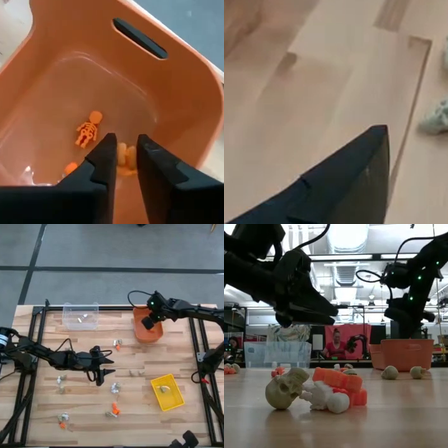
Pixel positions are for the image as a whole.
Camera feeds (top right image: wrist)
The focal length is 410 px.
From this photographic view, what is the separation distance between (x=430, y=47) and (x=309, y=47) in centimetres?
8.0

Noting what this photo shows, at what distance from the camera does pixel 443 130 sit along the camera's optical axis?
232 millimetres

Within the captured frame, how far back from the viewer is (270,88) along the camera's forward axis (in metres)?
0.253

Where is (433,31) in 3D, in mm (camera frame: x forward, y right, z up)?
(286, 69, 58)

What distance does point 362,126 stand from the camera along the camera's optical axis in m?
0.235

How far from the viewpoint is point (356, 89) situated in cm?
25.2

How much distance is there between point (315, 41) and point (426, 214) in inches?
5.32

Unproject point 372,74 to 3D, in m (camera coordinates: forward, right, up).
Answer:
(0.259, 0.023, 0.024)

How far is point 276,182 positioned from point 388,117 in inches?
2.73

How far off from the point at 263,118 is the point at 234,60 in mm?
50

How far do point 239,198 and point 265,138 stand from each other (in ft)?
0.112

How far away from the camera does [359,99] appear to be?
9.72 inches

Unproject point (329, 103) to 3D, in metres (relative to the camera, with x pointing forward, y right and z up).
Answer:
(0.245, -0.003, 0.005)

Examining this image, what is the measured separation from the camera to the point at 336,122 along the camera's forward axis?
0.776 ft

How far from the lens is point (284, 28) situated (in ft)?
0.934

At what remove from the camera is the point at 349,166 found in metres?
0.083

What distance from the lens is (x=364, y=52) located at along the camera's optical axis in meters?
0.272

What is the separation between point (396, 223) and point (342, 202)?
13.9 cm
